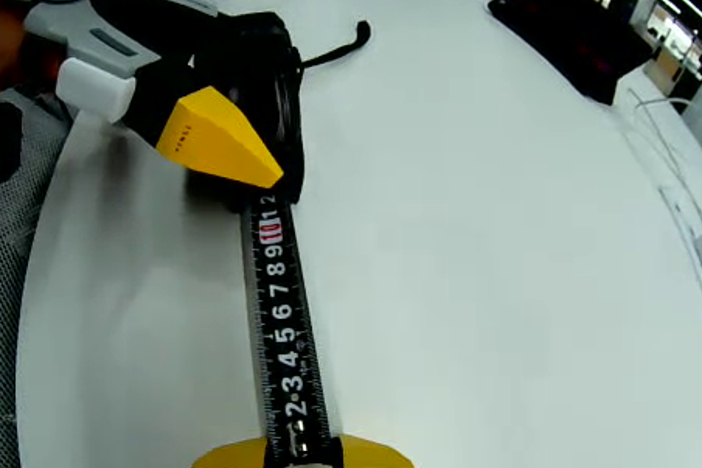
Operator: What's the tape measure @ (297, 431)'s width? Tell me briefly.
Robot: The tape measure @ (297, 431): about 22 millimeters.
